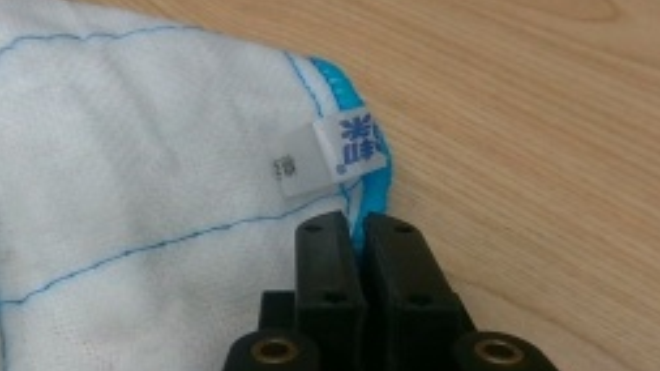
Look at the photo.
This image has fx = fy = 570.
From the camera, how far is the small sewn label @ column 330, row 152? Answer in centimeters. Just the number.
10.7
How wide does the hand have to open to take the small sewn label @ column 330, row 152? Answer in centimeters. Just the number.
1.2
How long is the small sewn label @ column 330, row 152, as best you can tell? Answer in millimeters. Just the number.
22
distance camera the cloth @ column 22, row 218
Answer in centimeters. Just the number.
12.0
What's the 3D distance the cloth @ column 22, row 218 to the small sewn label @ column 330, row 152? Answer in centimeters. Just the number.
6.7
